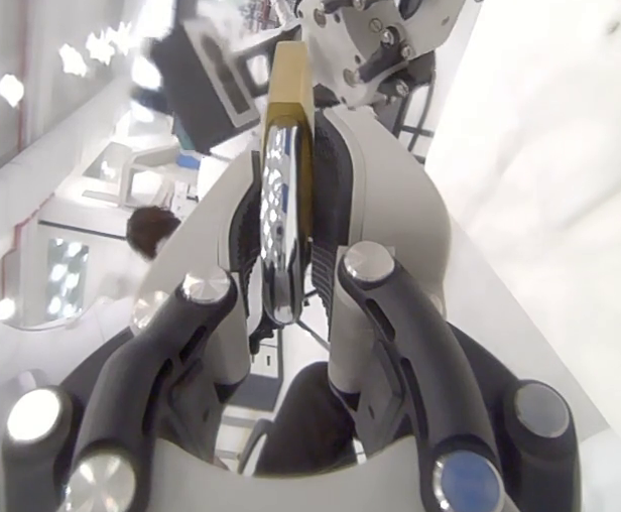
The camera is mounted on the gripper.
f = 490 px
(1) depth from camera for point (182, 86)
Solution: 23 cm
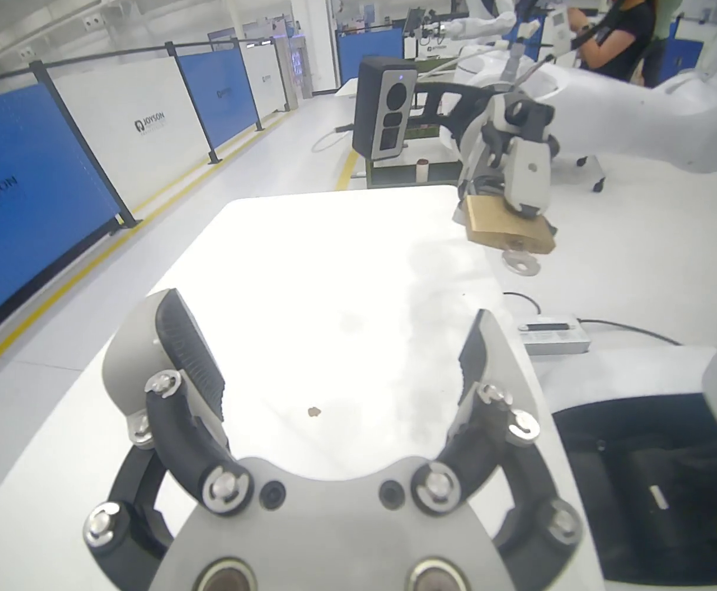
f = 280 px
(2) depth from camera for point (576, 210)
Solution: 171 cm
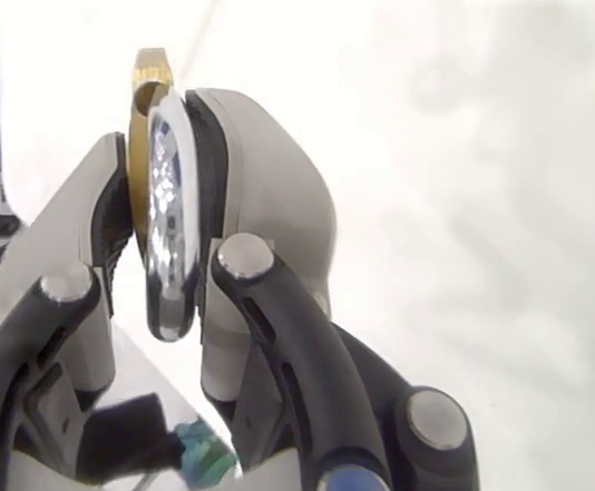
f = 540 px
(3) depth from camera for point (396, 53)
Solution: 18 cm
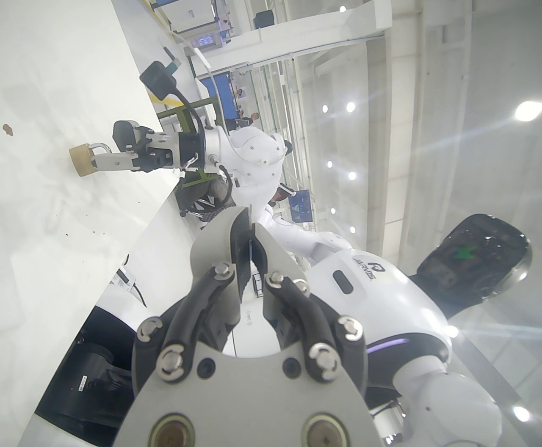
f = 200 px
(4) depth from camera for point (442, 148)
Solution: 300 cm
